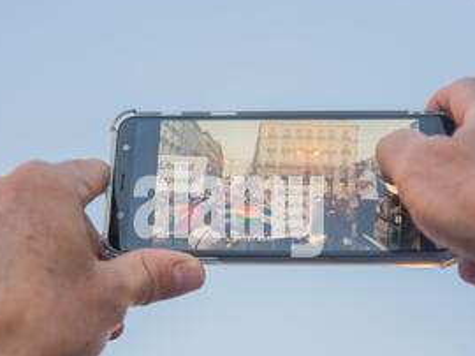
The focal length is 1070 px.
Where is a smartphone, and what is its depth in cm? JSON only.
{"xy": [266, 185], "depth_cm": 50.8}
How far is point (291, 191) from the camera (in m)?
0.51
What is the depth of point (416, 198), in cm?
41.4
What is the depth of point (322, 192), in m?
0.51
